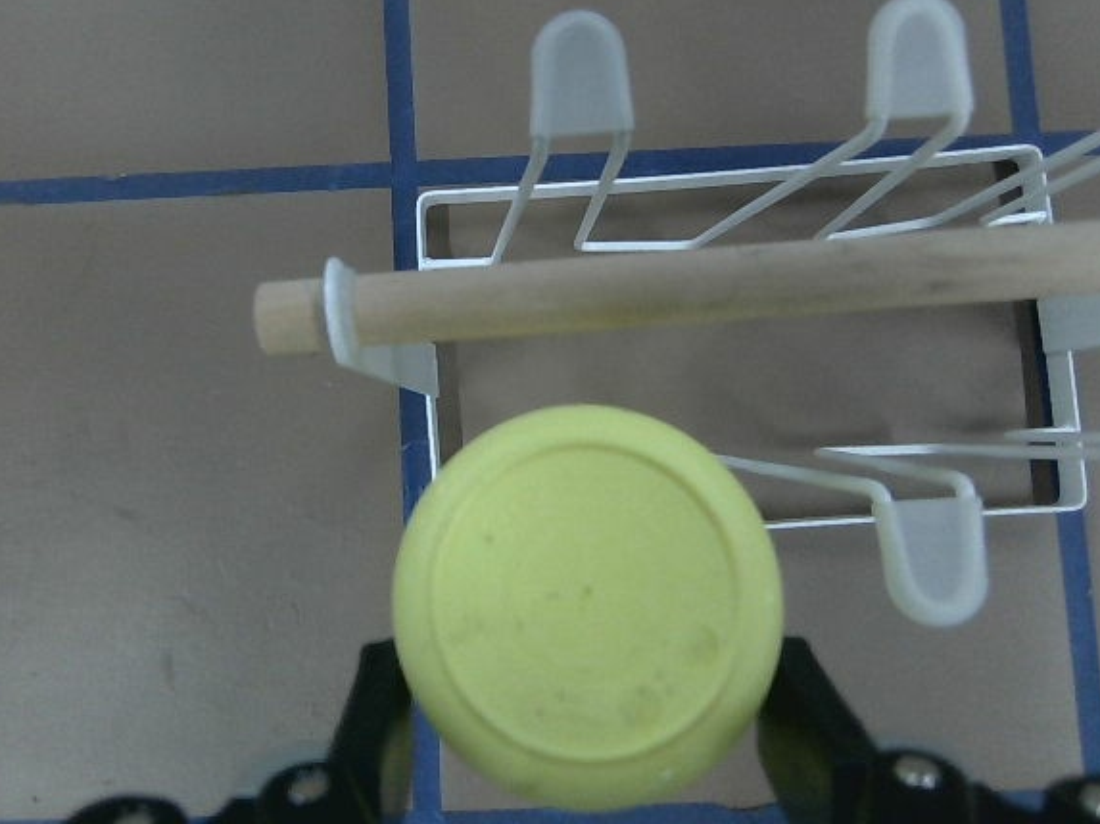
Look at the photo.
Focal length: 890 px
width of the bright yellow IKEA cup in scene ... 2.4 in
lens-to-bright yellow IKEA cup distance ... 5.3 in
